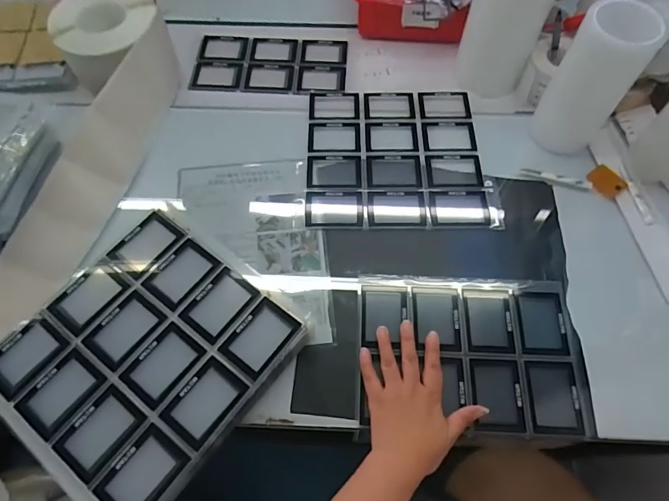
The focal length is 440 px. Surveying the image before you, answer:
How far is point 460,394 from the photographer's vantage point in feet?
1.780

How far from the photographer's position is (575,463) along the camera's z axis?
41.17 inches

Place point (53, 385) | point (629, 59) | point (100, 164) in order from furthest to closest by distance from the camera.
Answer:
point (100, 164) > point (629, 59) > point (53, 385)

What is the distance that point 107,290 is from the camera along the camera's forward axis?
55.0 cm

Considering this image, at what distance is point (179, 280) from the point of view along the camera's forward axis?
0.560m

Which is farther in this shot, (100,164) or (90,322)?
(100,164)

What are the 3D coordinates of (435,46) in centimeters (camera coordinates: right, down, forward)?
(18.9, -38.1, 82.6)

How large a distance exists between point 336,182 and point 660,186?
1.597ft

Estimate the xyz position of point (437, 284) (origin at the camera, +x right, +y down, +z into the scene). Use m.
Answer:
(0.141, 0.047, 0.607)

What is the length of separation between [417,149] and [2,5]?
0.796m

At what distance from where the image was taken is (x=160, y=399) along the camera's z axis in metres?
0.498

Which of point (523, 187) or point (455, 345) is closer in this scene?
point (455, 345)

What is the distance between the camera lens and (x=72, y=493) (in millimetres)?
459

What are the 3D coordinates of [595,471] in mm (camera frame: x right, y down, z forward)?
(571, 485, 972)

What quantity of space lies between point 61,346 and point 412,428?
41.7cm

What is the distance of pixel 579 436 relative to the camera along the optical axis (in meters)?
0.518

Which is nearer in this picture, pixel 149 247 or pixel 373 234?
pixel 149 247

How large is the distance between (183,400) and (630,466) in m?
0.878

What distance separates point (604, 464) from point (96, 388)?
995mm

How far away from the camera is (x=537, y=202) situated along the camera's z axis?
26.24 inches

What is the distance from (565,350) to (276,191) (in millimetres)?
455

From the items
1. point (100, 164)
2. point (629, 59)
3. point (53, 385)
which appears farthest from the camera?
point (100, 164)

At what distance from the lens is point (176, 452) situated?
0.478 m
